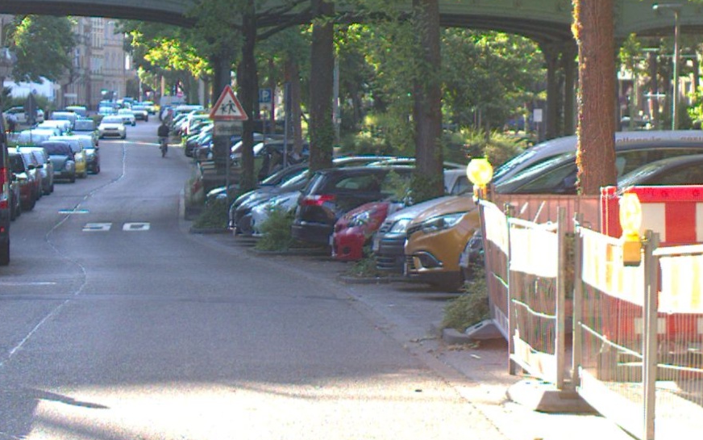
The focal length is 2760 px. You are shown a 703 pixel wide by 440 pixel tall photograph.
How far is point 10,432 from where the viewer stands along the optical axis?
13.5 meters

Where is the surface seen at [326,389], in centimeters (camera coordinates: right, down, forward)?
(-15, 100, 1654)

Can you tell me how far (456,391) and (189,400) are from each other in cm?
191

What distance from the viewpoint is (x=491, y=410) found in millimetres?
15381

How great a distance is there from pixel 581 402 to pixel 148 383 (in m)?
2.79

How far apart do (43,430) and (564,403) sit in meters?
3.10

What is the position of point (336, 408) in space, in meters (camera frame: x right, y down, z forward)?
(-0.08, 1.02, 15.12)

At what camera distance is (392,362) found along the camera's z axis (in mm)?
18708

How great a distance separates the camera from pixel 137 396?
51.3ft

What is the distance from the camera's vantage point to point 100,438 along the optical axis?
524 inches

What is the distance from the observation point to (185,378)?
55.3 ft

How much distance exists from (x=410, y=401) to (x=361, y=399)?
1.07 ft

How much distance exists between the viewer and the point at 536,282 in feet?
58.4

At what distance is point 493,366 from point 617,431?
4.37 m

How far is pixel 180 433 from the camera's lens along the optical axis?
13.7 m

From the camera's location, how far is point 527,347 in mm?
20221

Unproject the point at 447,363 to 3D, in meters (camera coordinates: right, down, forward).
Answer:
(0.65, 0.97, 18.84)
